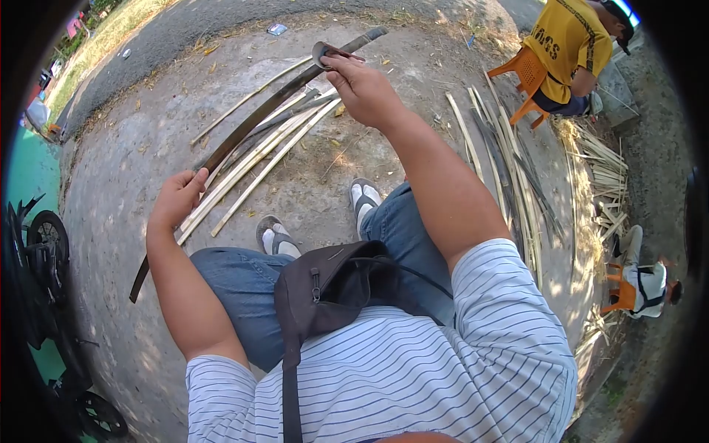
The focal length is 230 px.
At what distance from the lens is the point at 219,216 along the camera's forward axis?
2.204ft

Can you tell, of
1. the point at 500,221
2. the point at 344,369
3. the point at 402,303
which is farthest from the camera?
the point at 402,303

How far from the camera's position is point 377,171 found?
2.581ft

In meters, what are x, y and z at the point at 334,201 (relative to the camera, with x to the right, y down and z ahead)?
(-0.072, -0.081, 0.752)

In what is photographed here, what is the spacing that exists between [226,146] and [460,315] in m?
0.403

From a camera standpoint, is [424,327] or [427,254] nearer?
[424,327]

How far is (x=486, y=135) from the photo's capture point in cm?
82.4

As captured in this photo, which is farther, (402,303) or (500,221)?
(402,303)

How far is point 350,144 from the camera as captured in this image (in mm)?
776

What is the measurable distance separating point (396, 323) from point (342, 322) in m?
0.075

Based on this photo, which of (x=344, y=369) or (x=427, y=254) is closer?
(x=344, y=369)

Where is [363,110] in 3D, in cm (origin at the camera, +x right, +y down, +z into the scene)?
(1.1, -15.6, 27.9)

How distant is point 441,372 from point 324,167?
70.3 cm

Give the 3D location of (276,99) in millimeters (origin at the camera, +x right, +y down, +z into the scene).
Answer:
(-127, -200, 305)

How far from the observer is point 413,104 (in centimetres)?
83.2

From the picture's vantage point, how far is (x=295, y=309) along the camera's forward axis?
27.5cm

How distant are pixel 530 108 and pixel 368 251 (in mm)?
1099

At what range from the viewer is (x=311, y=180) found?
2.437 ft

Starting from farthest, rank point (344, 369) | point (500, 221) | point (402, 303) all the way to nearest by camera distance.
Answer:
point (402, 303) → point (500, 221) → point (344, 369)

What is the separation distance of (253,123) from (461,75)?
1102 mm

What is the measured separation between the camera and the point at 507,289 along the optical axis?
20.4 cm

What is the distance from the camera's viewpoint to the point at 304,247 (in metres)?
0.728

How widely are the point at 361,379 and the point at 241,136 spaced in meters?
0.373
